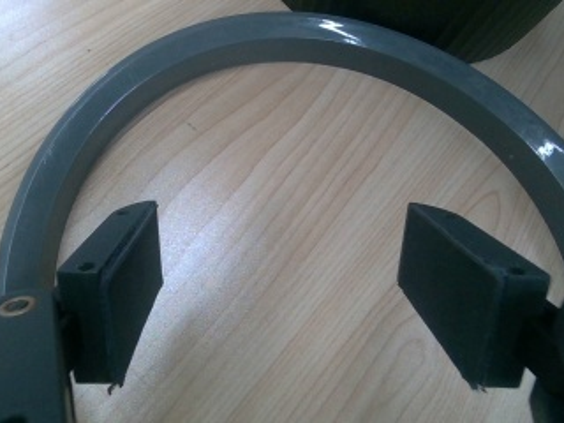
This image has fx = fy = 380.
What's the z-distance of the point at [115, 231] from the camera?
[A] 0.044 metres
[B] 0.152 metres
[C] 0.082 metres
[C]
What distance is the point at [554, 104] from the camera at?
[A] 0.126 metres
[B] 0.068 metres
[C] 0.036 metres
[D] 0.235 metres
[D]
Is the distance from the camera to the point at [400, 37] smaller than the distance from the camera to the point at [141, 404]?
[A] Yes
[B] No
[B]
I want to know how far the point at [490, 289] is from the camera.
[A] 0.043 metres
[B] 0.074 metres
[B]
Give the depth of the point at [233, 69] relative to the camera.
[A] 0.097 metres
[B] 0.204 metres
[B]
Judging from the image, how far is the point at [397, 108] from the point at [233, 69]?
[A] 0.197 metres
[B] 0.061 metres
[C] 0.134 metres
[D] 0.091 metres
[D]
